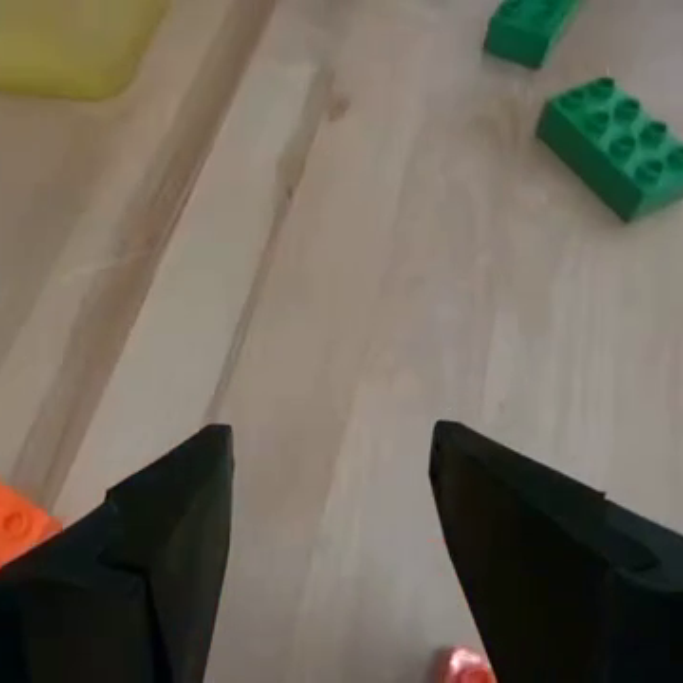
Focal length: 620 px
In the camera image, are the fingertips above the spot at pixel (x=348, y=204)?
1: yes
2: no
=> 2
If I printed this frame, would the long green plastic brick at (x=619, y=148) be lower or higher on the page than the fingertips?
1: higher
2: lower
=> 1
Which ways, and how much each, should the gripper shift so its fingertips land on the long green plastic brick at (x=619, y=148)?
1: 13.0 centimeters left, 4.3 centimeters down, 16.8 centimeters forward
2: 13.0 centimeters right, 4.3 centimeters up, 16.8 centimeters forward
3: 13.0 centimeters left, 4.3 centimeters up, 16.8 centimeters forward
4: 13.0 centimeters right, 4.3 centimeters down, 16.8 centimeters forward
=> 2
